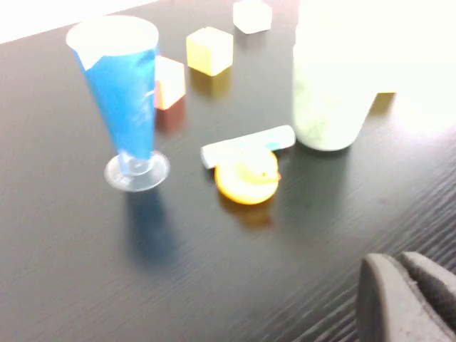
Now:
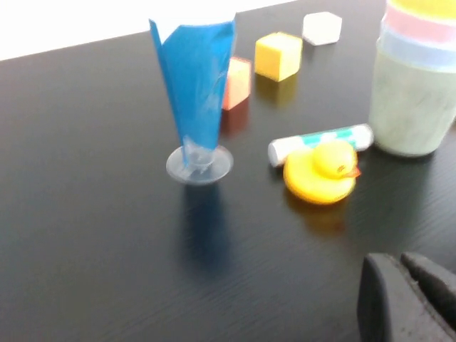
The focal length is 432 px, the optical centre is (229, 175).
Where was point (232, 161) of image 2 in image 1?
[169, 166]
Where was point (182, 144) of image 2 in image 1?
[119, 154]
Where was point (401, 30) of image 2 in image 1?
[311, 44]
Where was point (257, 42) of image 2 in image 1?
[187, 38]
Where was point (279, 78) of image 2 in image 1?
[212, 74]
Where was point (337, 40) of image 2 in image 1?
[269, 28]
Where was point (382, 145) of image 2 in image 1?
[304, 142]
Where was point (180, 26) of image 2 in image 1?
[103, 57]
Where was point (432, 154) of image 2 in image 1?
[348, 148]
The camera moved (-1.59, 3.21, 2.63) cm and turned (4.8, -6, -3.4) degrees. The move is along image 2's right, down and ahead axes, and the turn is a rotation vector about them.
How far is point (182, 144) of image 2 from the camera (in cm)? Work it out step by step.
In image 1: (119, 154)
Lens distortion: small
Without the rotation = (119, 154) rotated by (-4.8, 6, 3.4) degrees = (167, 185)
Shift in y = 185 - 144 = 41 px
Pixels from centre = 185 - 175 = 10 px
Depth = (focal length * move down - pixels from centre * move ahead) / shift = (432 * 3.21 - 10 * 2.63) / 41 = (1386.72 - 26.3) / 41 = 1360.42 / 41 = 33.2 cm
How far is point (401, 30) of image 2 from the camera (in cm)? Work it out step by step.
In image 1: (311, 44)
Lens distortion: small
Without the rotation = (311, 44) rotated by (-4.8, 6, 3.4) degrees = (363, 86)
Shift in y = 86 - 30 = 56 px
Pixels from centre = 86 - 175 = -89 px
Depth = (focal length * move down - pixels from centre * move ahead) / shift = (432 * 3.21 - (-89) * 2.63) / 56 = (1386.72 - (-234.07)) / 56 = 1620.79 / 56 = 28.9 cm
